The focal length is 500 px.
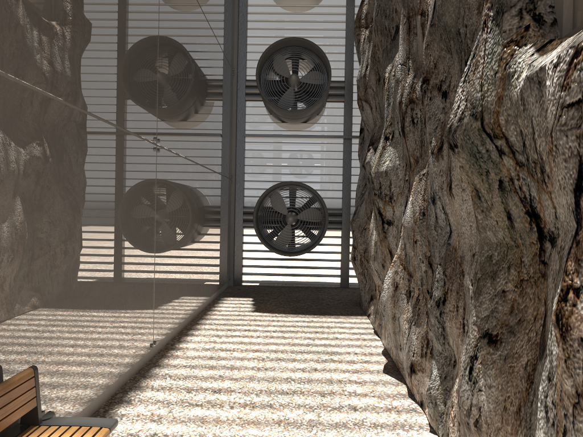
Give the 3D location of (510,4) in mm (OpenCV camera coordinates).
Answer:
(1123, -1099, 2590)

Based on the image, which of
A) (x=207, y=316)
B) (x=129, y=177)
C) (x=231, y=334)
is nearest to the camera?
(x=129, y=177)

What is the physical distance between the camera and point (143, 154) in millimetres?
5439

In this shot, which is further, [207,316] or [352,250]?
[352,250]

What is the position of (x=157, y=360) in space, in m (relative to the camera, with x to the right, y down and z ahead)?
(-1.57, 1.66, 5.92)

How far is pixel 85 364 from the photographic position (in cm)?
410

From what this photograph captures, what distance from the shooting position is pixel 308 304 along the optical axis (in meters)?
9.73

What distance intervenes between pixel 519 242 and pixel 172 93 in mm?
5022

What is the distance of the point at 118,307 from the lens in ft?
15.8

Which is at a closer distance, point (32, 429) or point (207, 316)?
point (32, 429)

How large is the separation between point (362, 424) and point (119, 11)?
4270 millimetres

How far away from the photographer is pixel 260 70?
11.0 m

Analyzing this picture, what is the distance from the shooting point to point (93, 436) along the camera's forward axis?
2.94m

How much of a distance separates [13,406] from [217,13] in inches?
333

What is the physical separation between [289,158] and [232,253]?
263cm

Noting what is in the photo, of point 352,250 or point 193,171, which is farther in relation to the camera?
point 352,250

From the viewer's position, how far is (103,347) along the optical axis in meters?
4.46

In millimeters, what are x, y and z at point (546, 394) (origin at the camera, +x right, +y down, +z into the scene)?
(1062, 732, 2105)

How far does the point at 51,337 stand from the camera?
3.53m

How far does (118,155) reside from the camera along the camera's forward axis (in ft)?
15.5

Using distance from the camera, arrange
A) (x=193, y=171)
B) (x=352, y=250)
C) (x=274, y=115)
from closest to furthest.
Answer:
(x=193, y=171) → (x=352, y=250) → (x=274, y=115)

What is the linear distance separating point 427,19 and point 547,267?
9.78ft

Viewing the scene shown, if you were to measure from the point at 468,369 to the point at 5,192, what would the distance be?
295 centimetres
